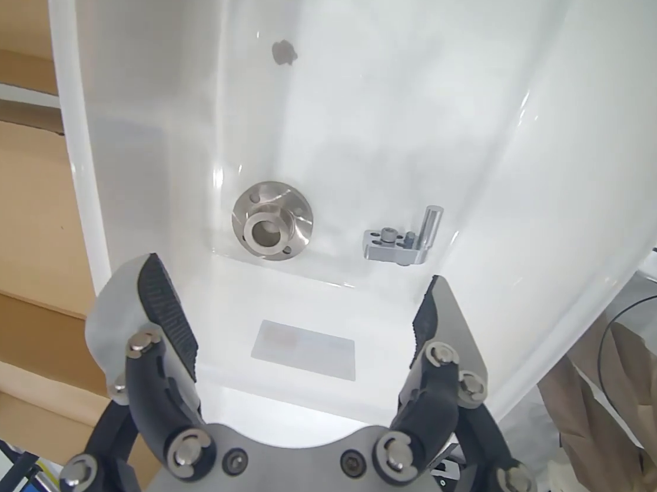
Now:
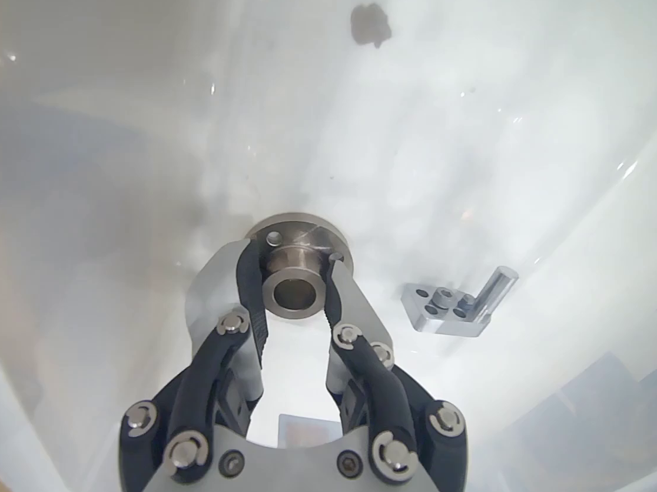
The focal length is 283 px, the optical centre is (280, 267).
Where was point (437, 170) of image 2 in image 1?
[348, 139]
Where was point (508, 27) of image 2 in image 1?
[372, 36]
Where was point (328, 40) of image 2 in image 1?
[261, 65]
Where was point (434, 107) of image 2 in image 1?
[334, 96]
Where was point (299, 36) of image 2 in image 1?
[245, 65]
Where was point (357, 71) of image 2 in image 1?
[281, 80]
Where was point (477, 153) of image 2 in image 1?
[374, 124]
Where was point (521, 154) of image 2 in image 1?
[409, 121]
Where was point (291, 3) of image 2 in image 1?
[238, 47]
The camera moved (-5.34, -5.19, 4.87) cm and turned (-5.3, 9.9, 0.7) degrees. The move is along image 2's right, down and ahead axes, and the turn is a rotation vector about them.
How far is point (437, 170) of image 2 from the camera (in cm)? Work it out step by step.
In image 1: (348, 139)
Lens distortion: small
Without the rotation = (348, 139) rotated by (5.3, -9.9, -0.7) degrees = (298, 109)
Disparity in x = 298 - 437 = -139 px
Pixels from centre = 298 - 280 = 18 px
Depth = (focal length × move right - pixels from centre × move ahead) / disparity = (283 × (-5.34) - 18 × 4.87) / (-139) = (-1511.22 - 87.66) / (-139) = -1598.88 / (-139) = 11.5 cm
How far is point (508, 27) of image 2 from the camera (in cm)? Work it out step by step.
In image 1: (372, 36)
Lens distortion: too large to triangulate
Depth by eye ≈ 8.4 cm
